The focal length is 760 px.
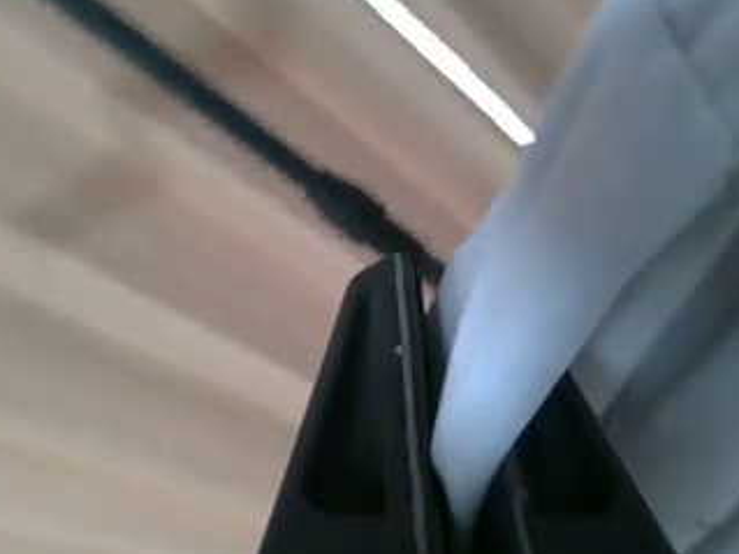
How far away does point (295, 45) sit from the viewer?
0.734m

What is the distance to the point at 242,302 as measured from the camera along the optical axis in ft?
2.906

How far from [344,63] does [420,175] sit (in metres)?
0.182

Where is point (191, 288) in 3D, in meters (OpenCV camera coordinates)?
(-0.199, 0.013, 0.840)

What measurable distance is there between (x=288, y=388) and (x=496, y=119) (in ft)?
1.413

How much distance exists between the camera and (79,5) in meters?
0.385

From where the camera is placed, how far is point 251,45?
2.391 ft

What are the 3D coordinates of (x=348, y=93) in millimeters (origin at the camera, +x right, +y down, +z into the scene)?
(-22, -188, 787)

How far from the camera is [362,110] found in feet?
2.645

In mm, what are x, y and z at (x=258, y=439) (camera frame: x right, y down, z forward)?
(-154, 224, 1029)

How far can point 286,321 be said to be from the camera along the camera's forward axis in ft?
3.039

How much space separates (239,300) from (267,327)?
0.183 ft

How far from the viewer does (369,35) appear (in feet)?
2.385

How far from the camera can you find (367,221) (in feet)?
1.619

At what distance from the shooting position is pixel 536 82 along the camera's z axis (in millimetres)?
784
